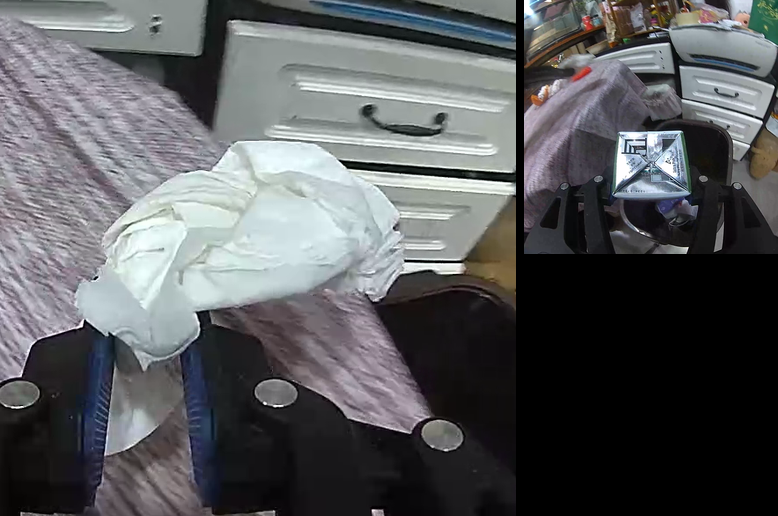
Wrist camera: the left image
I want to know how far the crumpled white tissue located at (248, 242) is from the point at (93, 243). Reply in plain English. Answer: In the real scene, the crumpled white tissue located at (248, 242) and the point at (93, 243) are separated by 94 millimetres, point to point.
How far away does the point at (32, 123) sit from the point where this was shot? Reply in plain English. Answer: The point at (32, 123) is at a depth of 221 millimetres.
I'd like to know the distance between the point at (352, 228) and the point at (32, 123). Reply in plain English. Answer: Taking depth into account, the point at (352, 228) and the point at (32, 123) are 163 millimetres apart.
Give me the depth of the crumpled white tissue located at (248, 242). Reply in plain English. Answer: In camera coordinates, the crumpled white tissue located at (248, 242) has a depth of 119 millimetres.
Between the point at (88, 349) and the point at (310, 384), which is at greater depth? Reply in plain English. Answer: Comparing the point at (310, 384) and the point at (88, 349), the more distant object is the point at (310, 384).
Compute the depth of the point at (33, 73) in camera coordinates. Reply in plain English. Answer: The point at (33, 73) lies at roughly 242 millimetres from the camera.
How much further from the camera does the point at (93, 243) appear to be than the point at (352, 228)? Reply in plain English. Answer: The depth gap between the point at (352, 228) and the farther point at (93, 243) is 66 millimetres.
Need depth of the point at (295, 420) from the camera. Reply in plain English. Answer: Looking through the camera, the point at (295, 420) is about 80 millimetres away.
